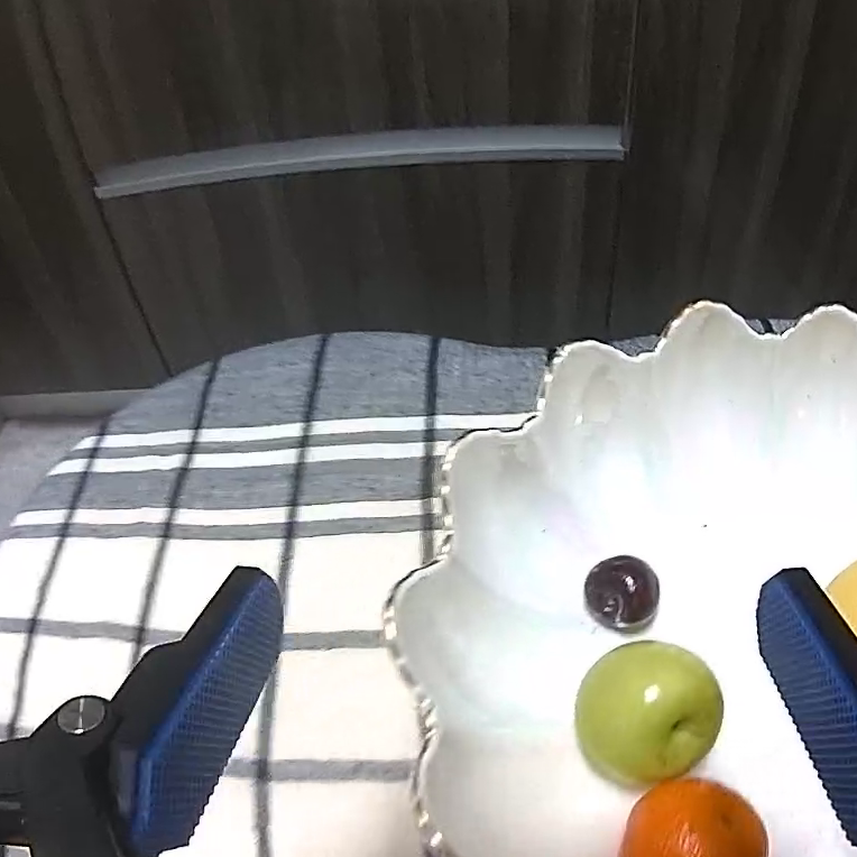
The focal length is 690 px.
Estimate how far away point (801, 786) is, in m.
0.209
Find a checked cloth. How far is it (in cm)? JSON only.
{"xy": [256, 527], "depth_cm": 29.5}
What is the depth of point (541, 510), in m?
0.261
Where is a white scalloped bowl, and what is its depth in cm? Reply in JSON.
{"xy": [808, 416], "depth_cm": 29.0}
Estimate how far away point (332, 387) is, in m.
0.354
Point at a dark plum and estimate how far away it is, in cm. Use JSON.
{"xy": [624, 590], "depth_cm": 24.4}
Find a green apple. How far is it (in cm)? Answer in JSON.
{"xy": [647, 711], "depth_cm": 19.2}
